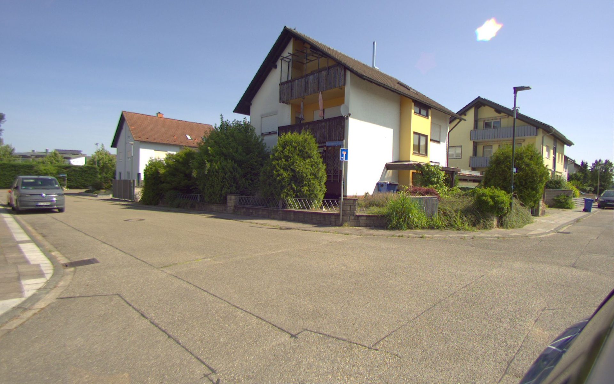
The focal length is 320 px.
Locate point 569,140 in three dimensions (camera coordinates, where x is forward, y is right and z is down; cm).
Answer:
(3661, 3068, -533)

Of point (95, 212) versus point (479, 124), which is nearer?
point (95, 212)

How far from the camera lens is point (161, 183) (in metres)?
23.5

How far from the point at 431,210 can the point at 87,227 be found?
11886mm

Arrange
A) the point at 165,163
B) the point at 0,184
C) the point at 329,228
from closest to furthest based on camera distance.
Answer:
1. the point at 329,228
2. the point at 165,163
3. the point at 0,184

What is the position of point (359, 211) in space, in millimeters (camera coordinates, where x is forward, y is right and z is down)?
(13227, 2365, 936)

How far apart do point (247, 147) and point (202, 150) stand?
2.72 m

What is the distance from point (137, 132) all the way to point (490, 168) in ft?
134

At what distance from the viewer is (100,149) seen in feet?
227

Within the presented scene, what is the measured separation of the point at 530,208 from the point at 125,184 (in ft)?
104

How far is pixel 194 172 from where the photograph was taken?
60.8ft

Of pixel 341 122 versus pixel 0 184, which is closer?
pixel 341 122

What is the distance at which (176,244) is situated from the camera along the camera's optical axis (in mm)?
7876

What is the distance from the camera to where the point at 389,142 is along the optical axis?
1937 centimetres

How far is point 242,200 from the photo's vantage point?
17656mm

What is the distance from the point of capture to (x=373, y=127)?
18.2 meters

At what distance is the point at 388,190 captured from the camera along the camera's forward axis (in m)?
18.1

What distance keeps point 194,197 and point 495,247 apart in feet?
69.0

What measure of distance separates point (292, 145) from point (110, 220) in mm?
8292

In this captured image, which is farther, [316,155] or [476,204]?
[316,155]

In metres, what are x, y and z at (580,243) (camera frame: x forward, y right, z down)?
(8.67, 7.59, 1.44)

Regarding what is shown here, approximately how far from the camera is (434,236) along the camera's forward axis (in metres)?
9.51

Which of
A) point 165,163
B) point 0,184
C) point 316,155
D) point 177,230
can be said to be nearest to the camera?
point 177,230
